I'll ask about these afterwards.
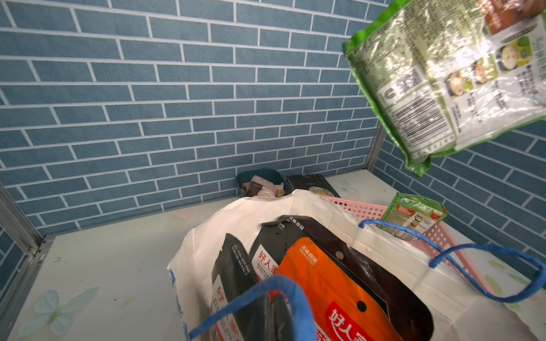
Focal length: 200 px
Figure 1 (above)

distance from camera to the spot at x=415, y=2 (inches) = 6.2
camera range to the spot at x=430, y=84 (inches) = 6.5
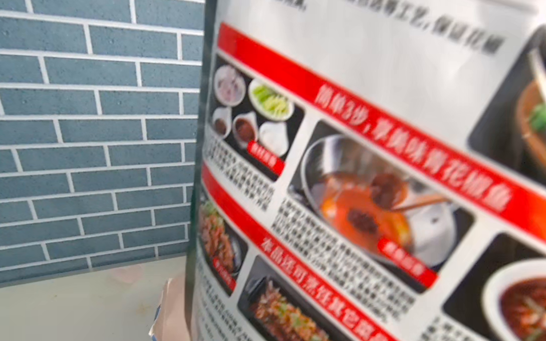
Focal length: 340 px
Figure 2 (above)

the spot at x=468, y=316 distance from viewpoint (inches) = 3.0
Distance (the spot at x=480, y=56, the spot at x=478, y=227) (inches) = 1.3
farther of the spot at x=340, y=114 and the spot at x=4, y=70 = spot at x=4, y=70
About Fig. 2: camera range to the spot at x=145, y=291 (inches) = 22.4
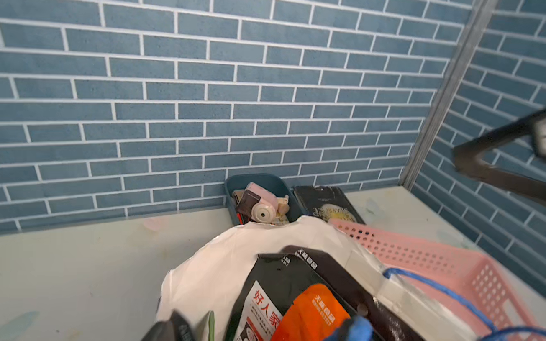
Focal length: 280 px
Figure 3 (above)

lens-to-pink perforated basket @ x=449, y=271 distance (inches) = 24.6
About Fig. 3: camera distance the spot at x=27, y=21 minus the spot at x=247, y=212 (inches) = -8.4
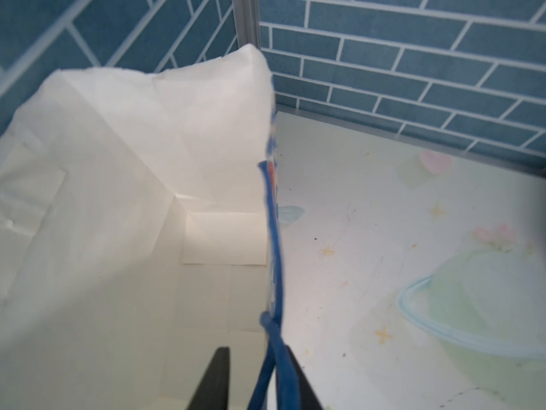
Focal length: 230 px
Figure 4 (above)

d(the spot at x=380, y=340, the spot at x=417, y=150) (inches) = 13.3
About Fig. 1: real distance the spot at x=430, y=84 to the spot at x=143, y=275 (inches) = 22.6
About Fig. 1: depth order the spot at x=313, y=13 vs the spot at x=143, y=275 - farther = spot at x=313, y=13
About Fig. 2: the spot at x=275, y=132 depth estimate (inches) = 4.1
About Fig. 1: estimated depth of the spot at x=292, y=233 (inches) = 9.5
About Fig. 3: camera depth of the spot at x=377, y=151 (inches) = 35.8
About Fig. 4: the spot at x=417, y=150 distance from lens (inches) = 18.9
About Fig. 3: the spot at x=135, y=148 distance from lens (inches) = 22.9
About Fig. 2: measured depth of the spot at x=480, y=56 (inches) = 2.8
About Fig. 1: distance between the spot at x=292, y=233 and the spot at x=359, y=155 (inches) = 32.5
